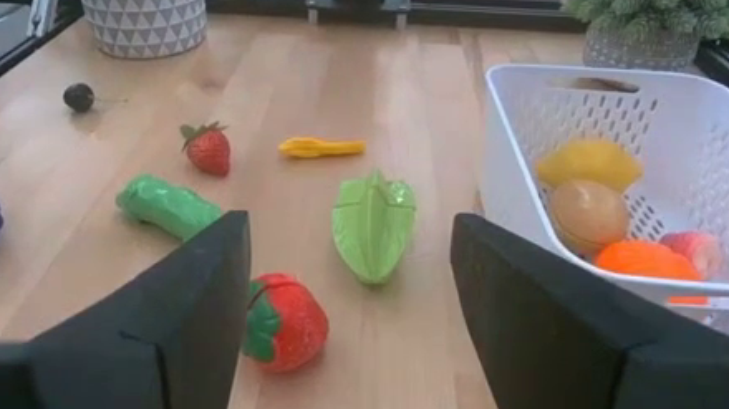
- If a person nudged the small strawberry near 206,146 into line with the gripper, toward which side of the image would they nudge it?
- right
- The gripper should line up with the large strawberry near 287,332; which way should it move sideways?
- left
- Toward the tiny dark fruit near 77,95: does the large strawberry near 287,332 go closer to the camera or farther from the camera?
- farther
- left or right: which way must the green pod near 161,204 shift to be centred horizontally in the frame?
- right
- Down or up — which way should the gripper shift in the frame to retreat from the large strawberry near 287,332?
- up
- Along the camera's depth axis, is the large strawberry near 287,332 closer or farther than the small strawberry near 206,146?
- closer
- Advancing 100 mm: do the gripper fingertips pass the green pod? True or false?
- false
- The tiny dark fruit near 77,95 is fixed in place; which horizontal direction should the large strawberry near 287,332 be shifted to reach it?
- left
